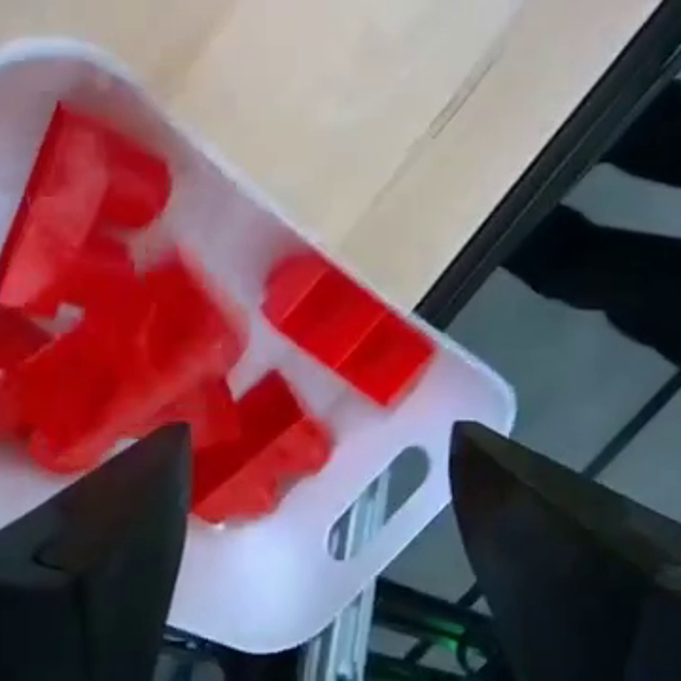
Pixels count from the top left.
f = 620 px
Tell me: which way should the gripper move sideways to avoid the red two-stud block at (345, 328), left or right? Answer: Left
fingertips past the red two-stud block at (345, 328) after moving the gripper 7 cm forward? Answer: No
